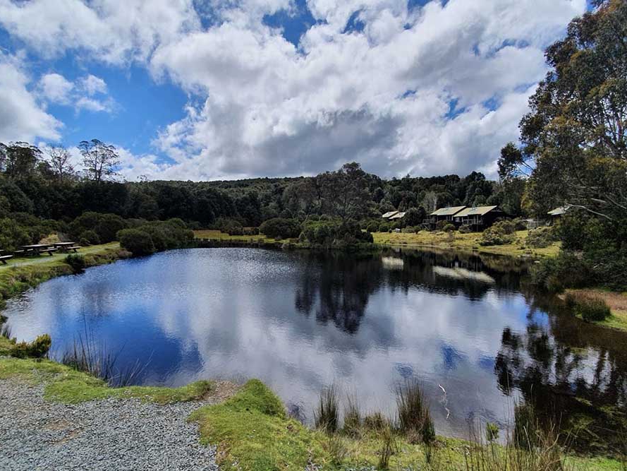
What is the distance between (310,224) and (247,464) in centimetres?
6415

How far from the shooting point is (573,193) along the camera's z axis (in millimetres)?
20801

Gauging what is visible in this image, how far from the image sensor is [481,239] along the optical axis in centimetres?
5767

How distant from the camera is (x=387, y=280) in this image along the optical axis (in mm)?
29375

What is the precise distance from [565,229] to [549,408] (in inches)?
845

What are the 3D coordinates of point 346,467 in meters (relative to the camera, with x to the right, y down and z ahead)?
(0.55, 3.79, 5.68)

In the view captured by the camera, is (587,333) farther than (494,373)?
Yes

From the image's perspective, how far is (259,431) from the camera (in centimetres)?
648

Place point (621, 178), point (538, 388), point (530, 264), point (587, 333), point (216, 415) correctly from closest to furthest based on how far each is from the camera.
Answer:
point (216, 415), point (538, 388), point (587, 333), point (621, 178), point (530, 264)

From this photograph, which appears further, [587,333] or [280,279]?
[280,279]

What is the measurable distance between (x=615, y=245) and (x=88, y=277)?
37.5 m

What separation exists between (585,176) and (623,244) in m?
5.11

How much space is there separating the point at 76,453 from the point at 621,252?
88.9ft

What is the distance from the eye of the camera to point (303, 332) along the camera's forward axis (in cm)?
1594

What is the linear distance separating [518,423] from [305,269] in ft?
96.0

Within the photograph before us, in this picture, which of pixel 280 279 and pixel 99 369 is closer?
pixel 99 369

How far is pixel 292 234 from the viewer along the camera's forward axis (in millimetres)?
73258

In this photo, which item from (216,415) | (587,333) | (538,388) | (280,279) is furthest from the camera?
(280,279)

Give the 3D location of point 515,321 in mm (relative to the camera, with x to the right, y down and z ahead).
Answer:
(10299, 4371, 17355)

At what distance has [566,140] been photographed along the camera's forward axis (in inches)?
769

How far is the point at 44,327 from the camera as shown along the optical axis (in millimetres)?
15210

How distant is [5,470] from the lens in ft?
17.0

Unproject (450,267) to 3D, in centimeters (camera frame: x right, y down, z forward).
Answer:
(1442, 341, 3614)
